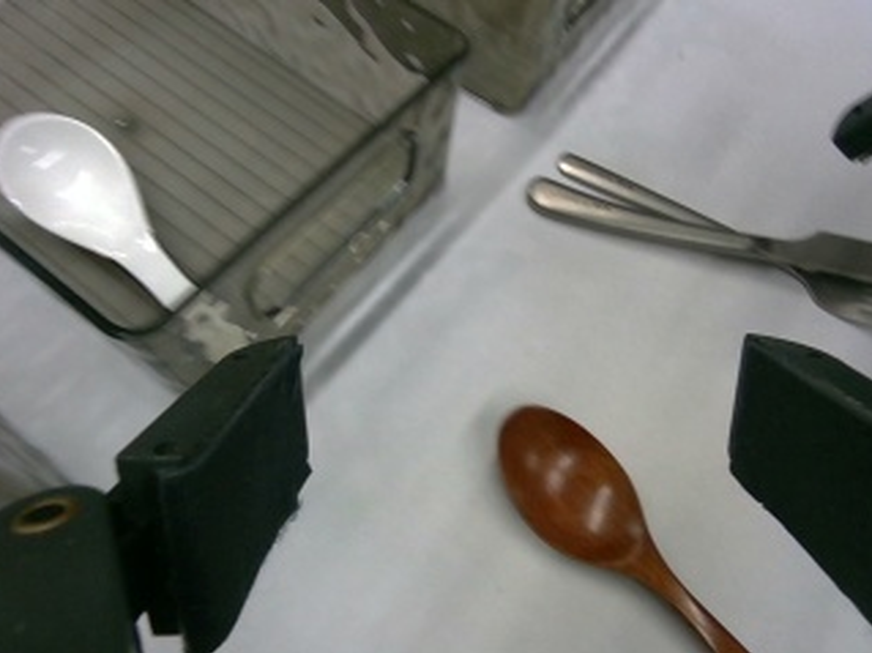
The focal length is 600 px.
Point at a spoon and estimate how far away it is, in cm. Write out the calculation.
Location: (64, 178)
Endpoints: (75, 242), (126, 165)
Size in the image = sqrt((126 - 75)**2 + (242 - 165)**2) = 92 px
Real size ~ 3.8 cm
Distance from the camera = focal length * real size / size in the image = 600 * 3.8 / 92 = 24.8 cm
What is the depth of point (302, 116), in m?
0.280
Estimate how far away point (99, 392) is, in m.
0.219
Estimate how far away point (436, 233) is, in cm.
26.6
